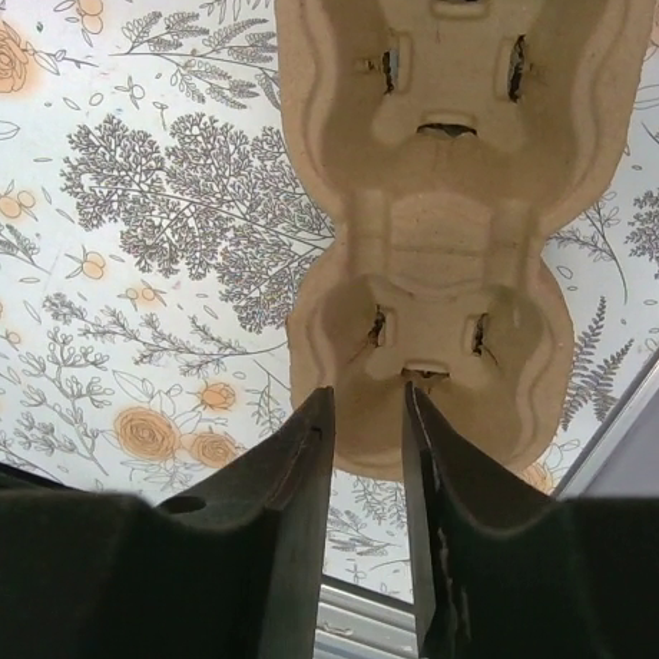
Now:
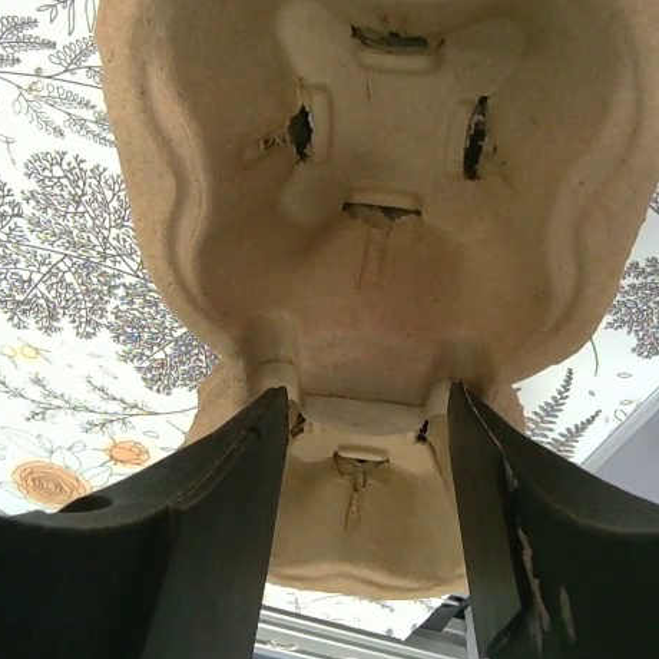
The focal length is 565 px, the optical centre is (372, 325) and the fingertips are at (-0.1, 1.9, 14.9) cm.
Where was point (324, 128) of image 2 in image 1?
[406, 65]
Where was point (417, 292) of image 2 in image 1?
[477, 175]
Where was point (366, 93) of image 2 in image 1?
[436, 37]
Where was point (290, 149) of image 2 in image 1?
[382, 77]
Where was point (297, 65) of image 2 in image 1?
[389, 19]
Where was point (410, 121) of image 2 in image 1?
[468, 56]
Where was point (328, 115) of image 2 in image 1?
[409, 55]
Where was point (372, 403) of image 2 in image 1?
[445, 255]
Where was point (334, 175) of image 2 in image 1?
[412, 103]
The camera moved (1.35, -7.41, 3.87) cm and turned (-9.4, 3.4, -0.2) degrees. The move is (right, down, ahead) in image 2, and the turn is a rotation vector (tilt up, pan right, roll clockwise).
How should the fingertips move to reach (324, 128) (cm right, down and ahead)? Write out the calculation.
In image 1: (406, 65)
Lens distortion: small
Corrected for the turn = (406, 65) rotated by (9.4, -3.4, 0.2) degrees = (375, -57)
Shift in y = -57 - 128 = -185 px
Pixels from centre = -57 - 325 = -382 px
Depth = (focal length · move down - pixels from centre · move ahead) / shift = (565 · (-7.41) - (-382) · 3.87) / (-185) = (-4186.65 - (-1478.34)) / (-185) = -2708.31 / (-185) = 14.6 cm
Right of the camera = (x - centre x) · depth / focal length = (324 - 372) · 14.6 / 565 = -1.2 cm
Down from the camera = (y - centre y) · depth / focal length = (128 - 325) · 14.6 / 565 = -5.1 cm
Offset = (right, down, depth) - fingertips = (-1.2, -5.1, 14.6) - (-0.1, 1.9, 14.9) = (-1.1, -7.0, -0.3) cm
If I closed now, would that point be between the fingertips? no
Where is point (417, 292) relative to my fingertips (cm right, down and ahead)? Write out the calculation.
In image 1: (477, 175)
Lens distortion: small
Corrected for the turn = (477, 175) rotated by (9.4, -3.4, 0.2) degrees = (448, 73)
Shift in y = 73 - 292 = -219 px
Pixels from centre = 73 - 325 = -252 px
Depth = (focal length · move down - pixels from centre · move ahead) / shift = (565 · (-7.41) - (-252) · 3.87) / (-219) = (-4186.65 - (-975.24)) / (-219) = -3211.41 / (-219) = 14.7 cm
Right of the camera = (x - centre x) · depth / focal length = (417 - 372) · 14.7 / 565 = 1.2 cm
Down from the camera = (y - centre y) · depth / focal length = (292 - 325) · 14.7 / 565 = -0.9 cm
Offset = (right, down, depth) - fingertips = (1.2, -0.9, 14.7) - (-0.1, 1.9, 14.9) = (1.3, -2.8, -0.2) cm
If I closed now, would that point be between the fingertips? no
